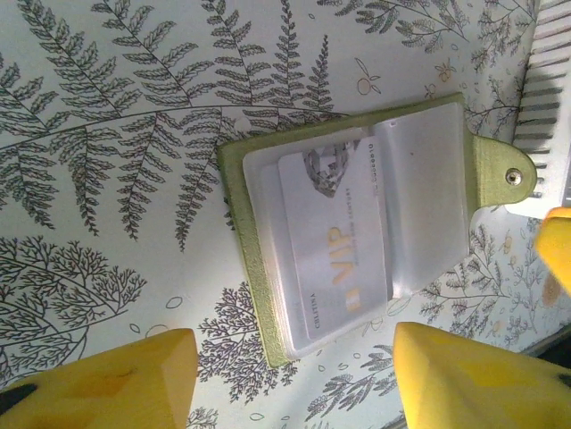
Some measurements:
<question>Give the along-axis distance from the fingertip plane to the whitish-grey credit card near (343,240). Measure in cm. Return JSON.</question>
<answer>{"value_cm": 7.0}</answer>
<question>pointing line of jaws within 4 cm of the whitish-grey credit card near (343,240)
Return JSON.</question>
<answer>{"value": true}</answer>
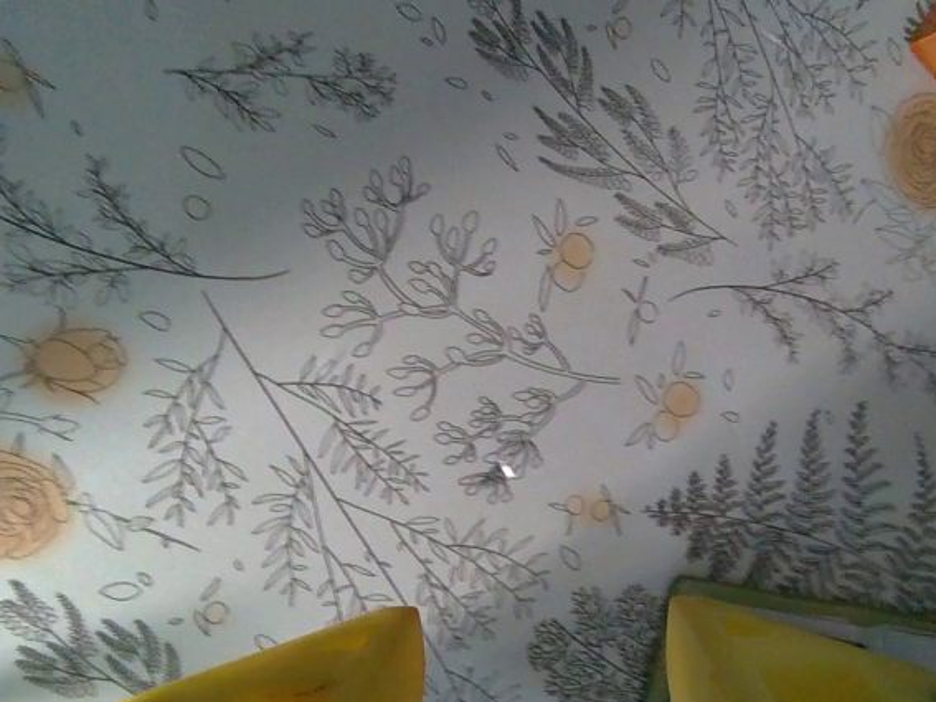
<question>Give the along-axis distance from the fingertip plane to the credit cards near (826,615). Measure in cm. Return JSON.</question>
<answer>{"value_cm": 9.9}</answer>
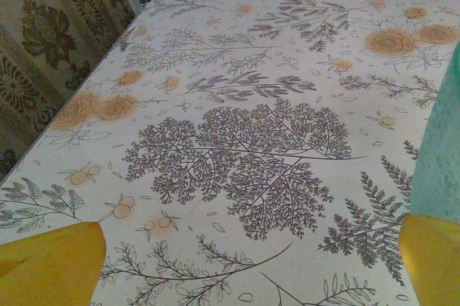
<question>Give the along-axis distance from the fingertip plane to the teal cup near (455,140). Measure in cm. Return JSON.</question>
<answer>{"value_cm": 1.1}</answer>
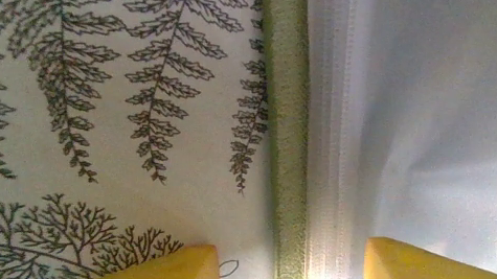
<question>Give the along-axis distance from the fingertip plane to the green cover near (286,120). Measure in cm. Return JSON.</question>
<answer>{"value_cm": 0.9}</answer>
